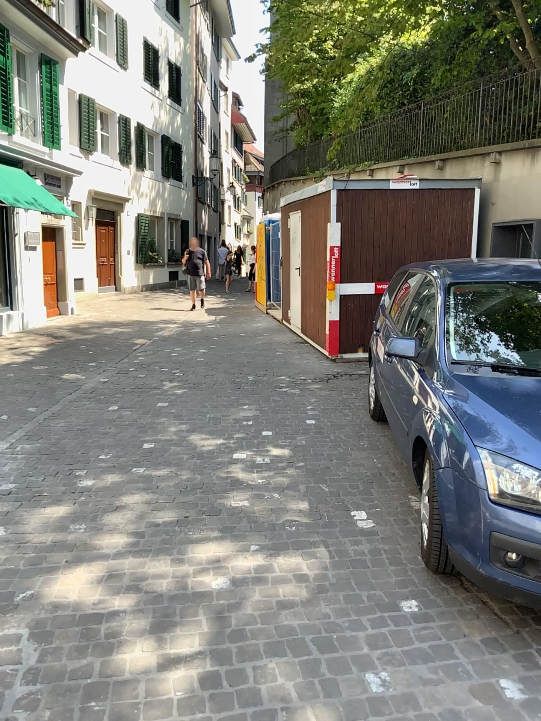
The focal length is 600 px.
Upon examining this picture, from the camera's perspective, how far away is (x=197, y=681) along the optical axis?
217cm

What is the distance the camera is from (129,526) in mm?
3391

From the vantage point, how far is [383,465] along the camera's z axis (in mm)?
4355

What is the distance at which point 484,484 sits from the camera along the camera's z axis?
7.76 feet

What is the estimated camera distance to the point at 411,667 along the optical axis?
2254mm

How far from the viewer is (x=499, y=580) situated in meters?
2.35

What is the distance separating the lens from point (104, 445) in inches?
191

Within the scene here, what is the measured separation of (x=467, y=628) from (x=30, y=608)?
1.86m

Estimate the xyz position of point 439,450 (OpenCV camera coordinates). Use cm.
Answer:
(71, 39, 255)

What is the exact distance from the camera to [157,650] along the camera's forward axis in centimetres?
233

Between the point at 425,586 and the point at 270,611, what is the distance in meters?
0.74

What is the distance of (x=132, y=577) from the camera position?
9.34 feet

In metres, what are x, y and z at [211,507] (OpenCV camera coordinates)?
(-0.37, 0.91, 3.66)

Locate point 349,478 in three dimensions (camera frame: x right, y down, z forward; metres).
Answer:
(0.53, 0.82, 4.09)

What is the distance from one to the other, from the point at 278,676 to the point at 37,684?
88 cm

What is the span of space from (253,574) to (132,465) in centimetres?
182

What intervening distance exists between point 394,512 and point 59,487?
7.17 ft
